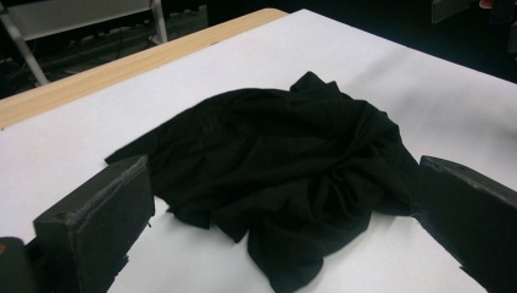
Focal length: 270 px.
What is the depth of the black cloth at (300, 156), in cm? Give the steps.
Real size ≈ 18.8 cm
Endpoints: (199, 226), (373, 106)
Size in pixels = √((373 − 199)² + (226 − 106)²) = 211 px
Depth = focal length × real size ÷ size in pixels = 270 × 18.8 ÷ 211 = 24.1 cm
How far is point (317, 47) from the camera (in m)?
0.49
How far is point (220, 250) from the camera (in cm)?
22.1
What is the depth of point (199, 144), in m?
0.28
